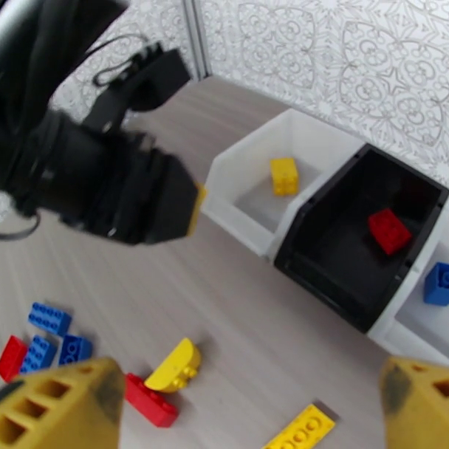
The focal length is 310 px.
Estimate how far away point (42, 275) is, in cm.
36.7
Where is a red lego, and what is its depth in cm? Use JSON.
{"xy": [150, 404], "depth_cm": 23.5}
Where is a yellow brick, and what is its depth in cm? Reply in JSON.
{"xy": [283, 169], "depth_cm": 39.6}
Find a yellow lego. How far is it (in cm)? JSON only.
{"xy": [312, 424], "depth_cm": 23.3}
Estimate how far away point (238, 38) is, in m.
0.56
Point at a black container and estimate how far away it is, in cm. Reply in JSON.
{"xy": [330, 253], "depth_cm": 34.8}
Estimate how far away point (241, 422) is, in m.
0.25
